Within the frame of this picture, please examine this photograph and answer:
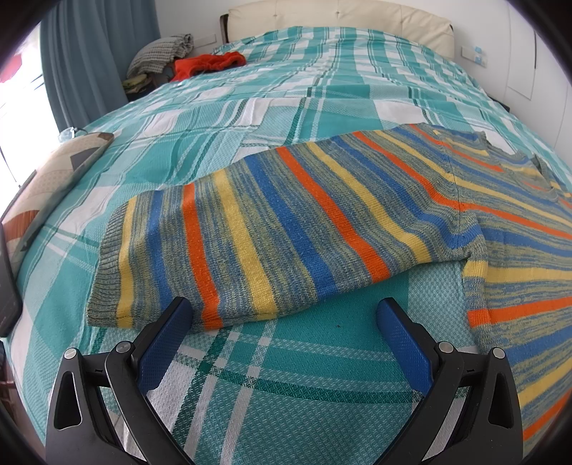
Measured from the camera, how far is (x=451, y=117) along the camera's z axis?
225mm

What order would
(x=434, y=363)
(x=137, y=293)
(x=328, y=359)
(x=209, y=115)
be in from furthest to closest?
(x=209, y=115)
(x=137, y=293)
(x=328, y=359)
(x=434, y=363)

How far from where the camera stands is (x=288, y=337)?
8.7 cm

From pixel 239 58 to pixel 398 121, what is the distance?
3.337ft

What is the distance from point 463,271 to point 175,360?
156 millimetres

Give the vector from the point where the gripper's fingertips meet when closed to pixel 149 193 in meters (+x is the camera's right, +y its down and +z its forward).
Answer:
(-0.104, -0.068, 0.017)

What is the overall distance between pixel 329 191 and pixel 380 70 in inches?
32.82

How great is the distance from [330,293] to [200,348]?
0.063 meters

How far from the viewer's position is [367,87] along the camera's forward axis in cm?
27.9

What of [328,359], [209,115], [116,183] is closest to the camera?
[328,359]

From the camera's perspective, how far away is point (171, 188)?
152mm

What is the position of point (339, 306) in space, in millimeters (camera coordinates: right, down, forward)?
(26, 32, 95)

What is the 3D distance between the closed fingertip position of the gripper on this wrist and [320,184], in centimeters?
7.2

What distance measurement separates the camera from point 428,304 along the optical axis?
8.5 cm

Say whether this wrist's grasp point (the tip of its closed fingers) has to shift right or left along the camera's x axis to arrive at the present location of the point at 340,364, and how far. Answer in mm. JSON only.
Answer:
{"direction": "right", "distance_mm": 24}

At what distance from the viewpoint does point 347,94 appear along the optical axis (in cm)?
26.8

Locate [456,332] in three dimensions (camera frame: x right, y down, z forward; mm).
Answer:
(83, 46, 73)

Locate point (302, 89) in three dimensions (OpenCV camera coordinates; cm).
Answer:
(3.1, -23.4, 29.3)

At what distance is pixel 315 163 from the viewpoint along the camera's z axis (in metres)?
0.151

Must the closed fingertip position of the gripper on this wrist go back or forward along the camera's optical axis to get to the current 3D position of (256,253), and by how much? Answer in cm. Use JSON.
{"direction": "back", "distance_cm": 2.1}

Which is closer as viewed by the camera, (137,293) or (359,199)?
(137,293)

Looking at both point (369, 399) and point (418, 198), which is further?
point (418, 198)

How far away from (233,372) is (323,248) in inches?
2.84

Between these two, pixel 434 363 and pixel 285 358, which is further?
pixel 285 358

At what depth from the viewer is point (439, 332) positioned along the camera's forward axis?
0.247 feet

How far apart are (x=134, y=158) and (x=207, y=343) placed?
23.8 centimetres

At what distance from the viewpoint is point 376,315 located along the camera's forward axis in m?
0.090
